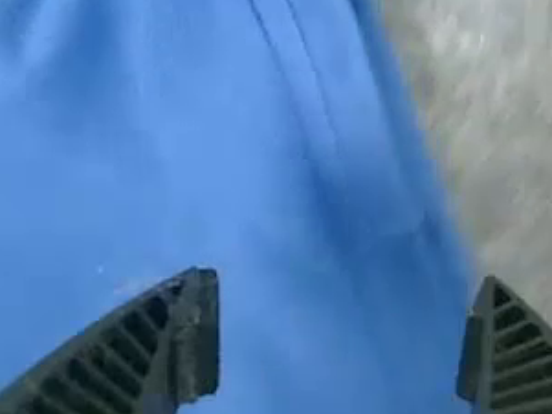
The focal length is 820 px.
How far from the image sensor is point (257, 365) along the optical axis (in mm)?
200

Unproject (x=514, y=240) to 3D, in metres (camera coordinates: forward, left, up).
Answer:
(0.215, -0.062, -0.009)

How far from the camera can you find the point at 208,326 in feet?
0.419

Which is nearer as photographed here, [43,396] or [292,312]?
[43,396]

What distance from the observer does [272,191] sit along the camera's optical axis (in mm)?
195

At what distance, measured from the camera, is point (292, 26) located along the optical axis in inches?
7.47

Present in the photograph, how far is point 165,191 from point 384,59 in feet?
0.200

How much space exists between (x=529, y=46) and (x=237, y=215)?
3.36 inches

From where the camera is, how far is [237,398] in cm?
20.1

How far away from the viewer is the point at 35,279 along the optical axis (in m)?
0.183

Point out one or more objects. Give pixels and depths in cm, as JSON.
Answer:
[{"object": "blue shirt", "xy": [24, 141], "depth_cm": 18.1}]

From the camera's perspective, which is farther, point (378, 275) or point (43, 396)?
point (378, 275)

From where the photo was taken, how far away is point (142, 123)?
0.189 metres

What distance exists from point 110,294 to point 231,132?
0.046 metres

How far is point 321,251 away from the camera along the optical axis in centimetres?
20.1

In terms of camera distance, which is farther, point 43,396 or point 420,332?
point 420,332

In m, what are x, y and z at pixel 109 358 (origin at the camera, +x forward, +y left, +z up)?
(0.111, 0.022, -0.020)

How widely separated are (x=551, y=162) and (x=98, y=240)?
0.380 ft
